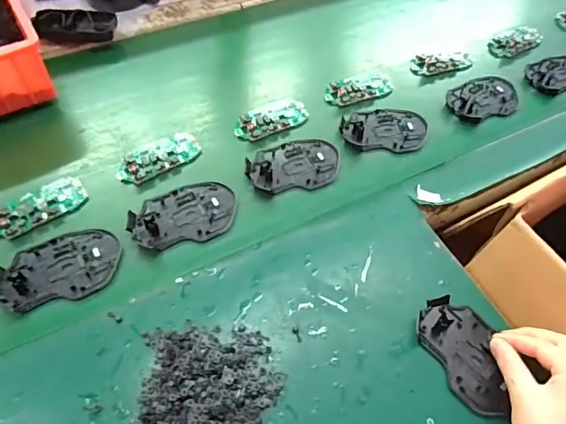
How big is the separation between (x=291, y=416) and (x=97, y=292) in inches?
8.59

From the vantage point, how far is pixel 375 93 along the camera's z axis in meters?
0.620

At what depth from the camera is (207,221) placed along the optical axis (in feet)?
1.615

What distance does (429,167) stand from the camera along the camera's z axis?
1.821 ft

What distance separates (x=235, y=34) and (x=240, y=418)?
22.56 inches

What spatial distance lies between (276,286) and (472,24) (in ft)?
1.906

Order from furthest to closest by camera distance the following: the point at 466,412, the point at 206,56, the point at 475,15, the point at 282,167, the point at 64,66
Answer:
the point at 475,15 > the point at 206,56 > the point at 64,66 > the point at 282,167 > the point at 466,412

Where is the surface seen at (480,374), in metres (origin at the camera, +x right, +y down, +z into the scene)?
(0.179, 0.147, 0.407)

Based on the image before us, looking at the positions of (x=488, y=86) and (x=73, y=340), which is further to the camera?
(x=488, y=86)

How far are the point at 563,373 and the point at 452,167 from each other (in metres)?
0.272

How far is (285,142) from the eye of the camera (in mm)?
569

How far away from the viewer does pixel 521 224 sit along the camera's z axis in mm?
428

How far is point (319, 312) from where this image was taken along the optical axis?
17.26 inches

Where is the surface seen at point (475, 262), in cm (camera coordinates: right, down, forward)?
(20.4, 5.3, 47.6)

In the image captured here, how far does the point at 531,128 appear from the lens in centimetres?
60.1

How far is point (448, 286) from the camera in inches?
18.21

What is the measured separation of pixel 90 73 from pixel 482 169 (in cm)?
53.5

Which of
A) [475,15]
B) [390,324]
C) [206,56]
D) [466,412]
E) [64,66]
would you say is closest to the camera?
[466,412]

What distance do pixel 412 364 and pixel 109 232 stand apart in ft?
1.085

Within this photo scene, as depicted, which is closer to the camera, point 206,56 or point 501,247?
point 501,247

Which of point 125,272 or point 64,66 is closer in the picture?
point 125,272

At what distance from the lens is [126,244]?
1.541 feet

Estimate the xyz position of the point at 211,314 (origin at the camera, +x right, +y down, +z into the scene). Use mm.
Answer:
(-68, 98, 430)
